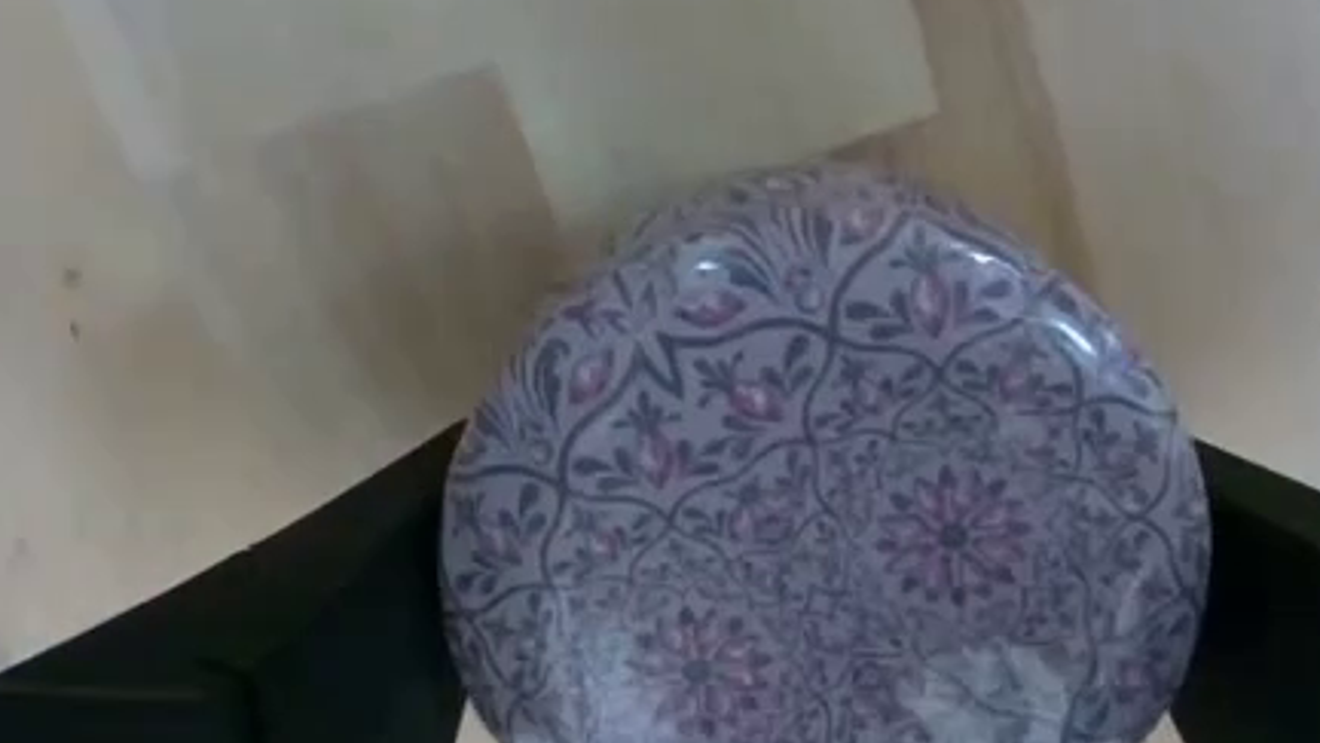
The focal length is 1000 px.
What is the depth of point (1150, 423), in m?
0.078
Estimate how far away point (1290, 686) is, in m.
0.076
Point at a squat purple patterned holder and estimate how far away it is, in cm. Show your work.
Pixel: (829, 539)
Opposite edges: (447, 510), (1205, 510)
Apparent size = 1205 - 447 = 758 px
True size: about 6.1 cm
Depth = focal length * true size / apparent size = 1000 * 6.1 / 758 = 8.0 cm
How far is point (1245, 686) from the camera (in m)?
0.082
